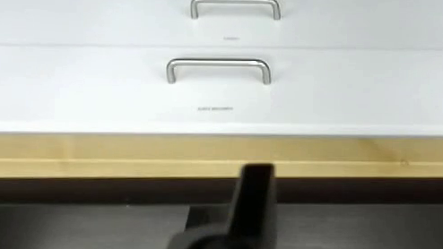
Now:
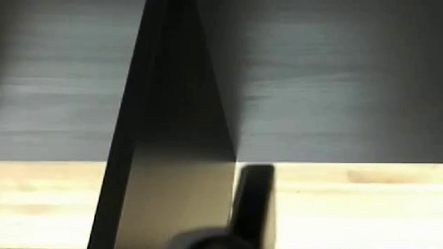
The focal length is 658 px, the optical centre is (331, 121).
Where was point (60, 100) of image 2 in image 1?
out of view
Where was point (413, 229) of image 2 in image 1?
out of view
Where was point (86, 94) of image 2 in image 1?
out of view
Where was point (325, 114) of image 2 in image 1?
out of view
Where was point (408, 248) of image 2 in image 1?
out of view
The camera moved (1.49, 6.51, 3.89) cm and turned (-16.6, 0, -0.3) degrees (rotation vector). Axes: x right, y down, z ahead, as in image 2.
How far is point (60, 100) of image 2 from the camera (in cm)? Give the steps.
Same point in image 1: out of view, so can't triangulate
Depth: about 78.0 cm
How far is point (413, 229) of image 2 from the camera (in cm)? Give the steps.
Same point in image 1: out of view, so can't triangulate
Depth: about 115.2 cm
